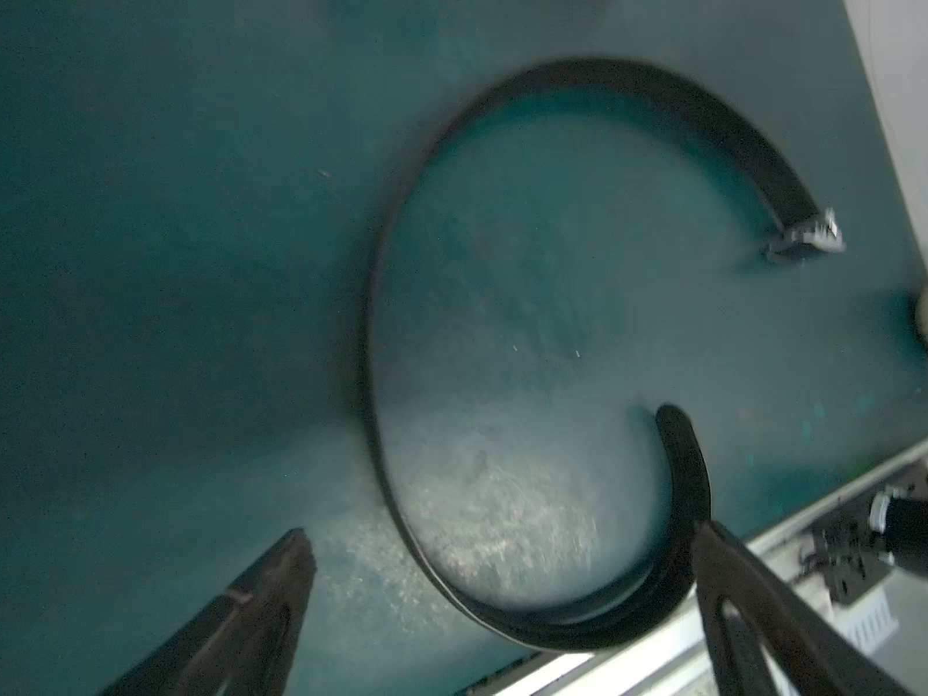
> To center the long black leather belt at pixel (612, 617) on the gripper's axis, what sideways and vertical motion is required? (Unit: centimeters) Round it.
8 centimeters to the right, then 18 centimeters down
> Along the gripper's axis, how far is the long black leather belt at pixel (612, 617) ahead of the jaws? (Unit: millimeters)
91 millimeters
